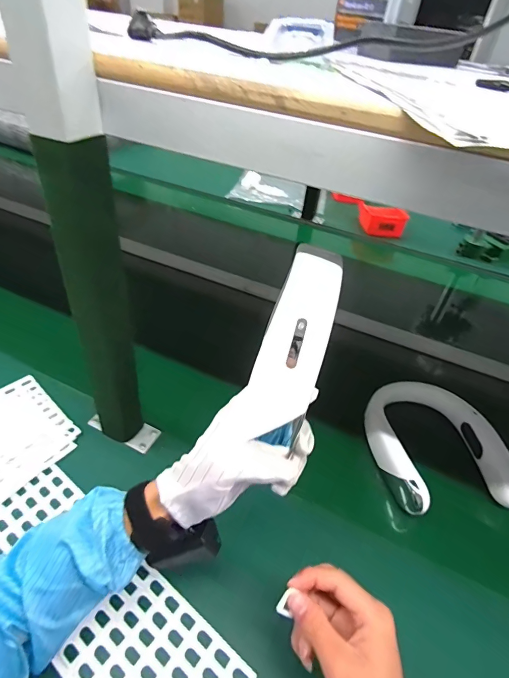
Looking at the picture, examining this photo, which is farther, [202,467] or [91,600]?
[91,600]

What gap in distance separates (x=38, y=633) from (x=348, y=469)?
18.28 inches

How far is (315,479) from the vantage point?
647 mm

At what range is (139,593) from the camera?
16.05 inches

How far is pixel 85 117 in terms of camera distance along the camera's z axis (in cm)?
28.3

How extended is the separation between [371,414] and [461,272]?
789mm

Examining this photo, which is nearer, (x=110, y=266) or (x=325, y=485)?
(x=110, y=266)

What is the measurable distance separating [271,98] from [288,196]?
3.668ft

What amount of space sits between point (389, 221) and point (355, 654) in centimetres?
106.1

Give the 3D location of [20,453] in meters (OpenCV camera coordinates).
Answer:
(-0.304, 0.147, 0.495)

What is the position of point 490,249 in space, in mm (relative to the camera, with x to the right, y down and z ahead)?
(672, -258, 1054)

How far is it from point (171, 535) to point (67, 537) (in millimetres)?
87

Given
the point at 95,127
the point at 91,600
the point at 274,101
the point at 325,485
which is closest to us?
the point at 274,101

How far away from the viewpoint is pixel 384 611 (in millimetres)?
300

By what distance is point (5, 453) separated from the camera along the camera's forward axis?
49.0 cm

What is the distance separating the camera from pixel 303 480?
651mm

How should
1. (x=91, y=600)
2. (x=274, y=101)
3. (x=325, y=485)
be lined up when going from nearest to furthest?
(x=274, y=101), (x=91, y=600), (x=325, y=485)

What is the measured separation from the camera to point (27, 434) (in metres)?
0.51

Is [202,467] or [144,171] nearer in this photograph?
[202,467]

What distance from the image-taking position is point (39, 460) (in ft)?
1.62

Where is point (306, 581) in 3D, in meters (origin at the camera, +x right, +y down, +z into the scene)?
(0.042, 0.196, 0.314)

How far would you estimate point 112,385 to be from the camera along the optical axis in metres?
0.47

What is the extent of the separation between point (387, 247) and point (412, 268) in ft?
0.35
